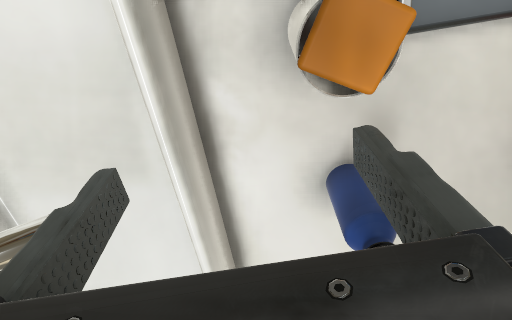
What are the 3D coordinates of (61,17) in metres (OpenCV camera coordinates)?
(-0.156, -0.114, 0.256)

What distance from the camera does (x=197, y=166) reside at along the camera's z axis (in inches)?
11.23

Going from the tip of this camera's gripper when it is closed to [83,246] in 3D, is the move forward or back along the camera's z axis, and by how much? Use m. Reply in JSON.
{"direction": "back", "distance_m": 0.037}

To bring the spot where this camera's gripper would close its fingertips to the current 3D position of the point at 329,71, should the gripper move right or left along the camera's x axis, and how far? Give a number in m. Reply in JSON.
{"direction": "right", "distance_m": 0.053}

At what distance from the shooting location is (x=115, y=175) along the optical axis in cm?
14.7

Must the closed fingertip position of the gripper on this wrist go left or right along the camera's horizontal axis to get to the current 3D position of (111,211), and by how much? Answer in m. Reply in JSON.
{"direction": "left", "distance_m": 0.054}

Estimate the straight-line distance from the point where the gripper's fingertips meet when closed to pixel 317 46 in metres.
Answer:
0.086

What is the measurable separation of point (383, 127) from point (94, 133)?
27.9 centimetres

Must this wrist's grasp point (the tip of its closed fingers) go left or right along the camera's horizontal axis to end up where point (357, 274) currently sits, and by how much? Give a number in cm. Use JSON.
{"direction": "right", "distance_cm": 2.8}

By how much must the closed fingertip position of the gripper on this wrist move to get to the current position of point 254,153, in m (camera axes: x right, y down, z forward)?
(0.008, -0.009, 0.173)

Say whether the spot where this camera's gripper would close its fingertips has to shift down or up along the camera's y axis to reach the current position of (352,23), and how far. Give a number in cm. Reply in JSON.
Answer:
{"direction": "up", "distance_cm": 7.8}

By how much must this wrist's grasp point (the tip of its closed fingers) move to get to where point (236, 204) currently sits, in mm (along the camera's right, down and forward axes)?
(-12, 47, 203)

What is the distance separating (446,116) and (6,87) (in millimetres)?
405

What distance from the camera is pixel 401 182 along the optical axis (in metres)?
0.103

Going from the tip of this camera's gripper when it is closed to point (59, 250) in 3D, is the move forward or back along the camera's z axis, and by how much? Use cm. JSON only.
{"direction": "back", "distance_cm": 4.9}

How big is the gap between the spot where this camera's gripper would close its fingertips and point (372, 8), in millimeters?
113

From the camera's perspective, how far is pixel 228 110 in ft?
0.996

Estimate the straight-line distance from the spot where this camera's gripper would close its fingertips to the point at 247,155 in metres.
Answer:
0.174

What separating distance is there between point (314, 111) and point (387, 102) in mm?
68

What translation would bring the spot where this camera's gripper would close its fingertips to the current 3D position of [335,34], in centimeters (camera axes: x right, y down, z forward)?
(5.4, -7.3, 2.6)
